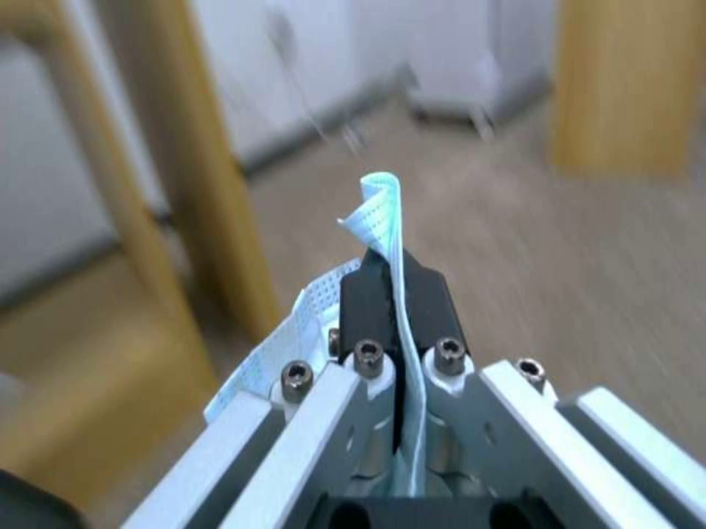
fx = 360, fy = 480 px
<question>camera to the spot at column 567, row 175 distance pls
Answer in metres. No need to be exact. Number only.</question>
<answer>0.79</answer>
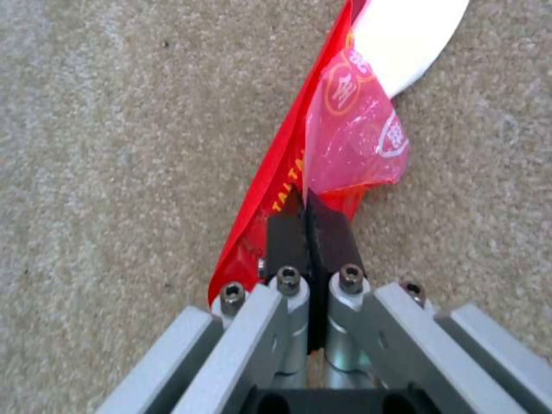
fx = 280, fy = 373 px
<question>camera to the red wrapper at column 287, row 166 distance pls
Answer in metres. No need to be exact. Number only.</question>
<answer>0.13</answer>
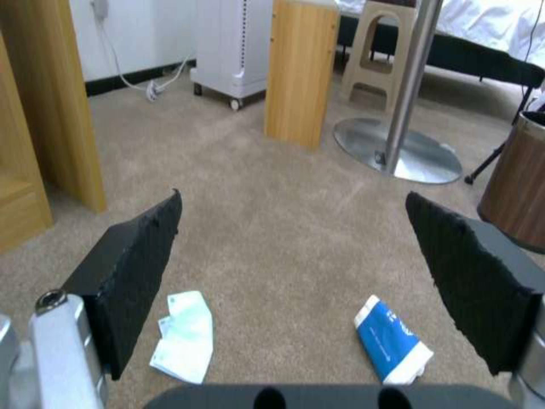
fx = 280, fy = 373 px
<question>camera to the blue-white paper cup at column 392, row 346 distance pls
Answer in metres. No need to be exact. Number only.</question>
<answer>0.47</answer>
